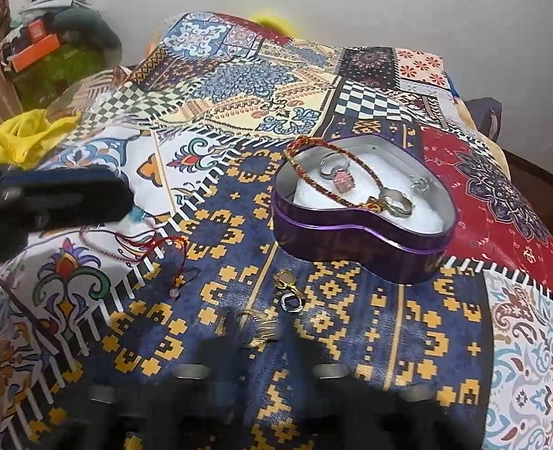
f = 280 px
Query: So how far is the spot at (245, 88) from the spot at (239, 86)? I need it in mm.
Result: 13
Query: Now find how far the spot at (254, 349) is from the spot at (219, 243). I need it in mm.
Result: 65
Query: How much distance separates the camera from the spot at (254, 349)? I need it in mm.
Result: 115
